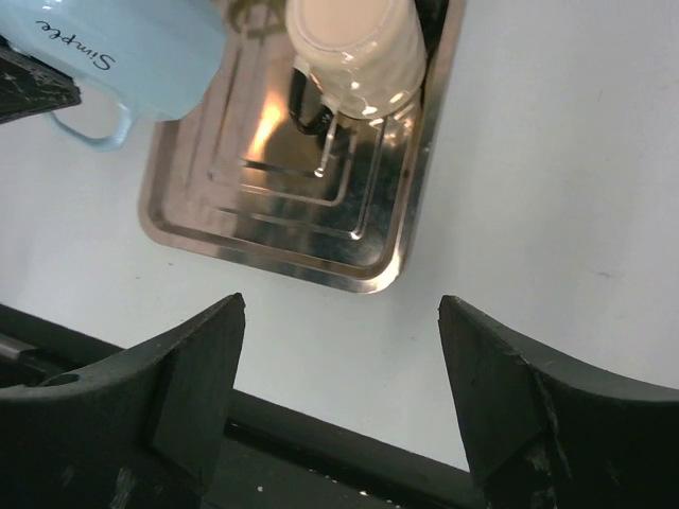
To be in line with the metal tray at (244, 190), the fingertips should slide 0.088 m to the left.
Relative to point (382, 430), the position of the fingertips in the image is higher.
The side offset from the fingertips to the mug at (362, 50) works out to 0.012 m to the right.
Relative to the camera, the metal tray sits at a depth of 0.370 m.
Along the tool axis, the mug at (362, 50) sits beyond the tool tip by 0.179 m.
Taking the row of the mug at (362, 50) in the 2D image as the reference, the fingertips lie below it.
